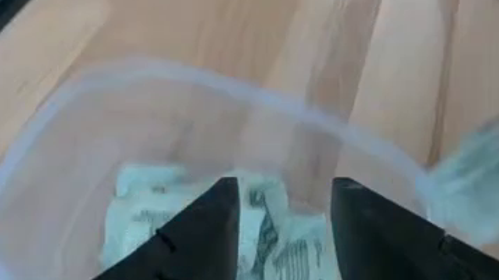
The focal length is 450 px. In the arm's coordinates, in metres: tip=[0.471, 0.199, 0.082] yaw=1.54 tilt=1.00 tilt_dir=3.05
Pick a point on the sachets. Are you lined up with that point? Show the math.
Sachets: pixel (271, 248)
Where the gripper would land if lowered straight down: (252, 277)
Error right in the image ≈ 0.007 m
Error up in the image ≈ 0.010 m
Image right, in the arm's axes = (cos(yaw), sin(yaw)) = (cos(1.54), sin(1.54)) = (0.031, 1.000)
Image up, in the arm's axes = (-sin(yaw), cos(yaw)) = (-1.000, 0.031)
Move = error right × image right + error up × image up = 0.007 × (0.031, 1.000) + 0.010 × (-1.000, 0.031) = (-0.010, 0.007) m
Target = tip + move = (0.471, 0.199) + (-0.010, 0.007) = (0.461, 0.206) m
Length of the move = √((-0.010)² + 0.007²) = 0.012 m
Lined up (within 0.02 m)? 0.012 < 0.02, so yes
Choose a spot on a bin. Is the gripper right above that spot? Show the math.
Bin: pixel (14, 179)
Where the gripper would land if lowered straight down: (252, 277)
Error right in the image ≈ -0.097 m
Error up in the image ≈ 0.040 m
Image right, in the arm's axes = (cos(yaw), sin(yaw)) = (cos(1.54), sin(1.54)) = (0.031, 1.000)
Image up, in the arm's axes = (-sin(yaw), cos(yaw)) = (-1.000, 0.031)
Move = error right × image right + error up × image up = -0.097 × (0.031, 1.000) + 0.040 × (-1.000, 0.031) = (-0.043, -0.096) m
Target = tip + move = (0.471, 0.199) + (-0.043, -0.096) = (0.428, 0.103) m
Length of the move = √((-0.043)² + (-0.096)²) = 0.105 m
Lined up (within 0.02 m)? 0.105 ≥ 0.02, so no
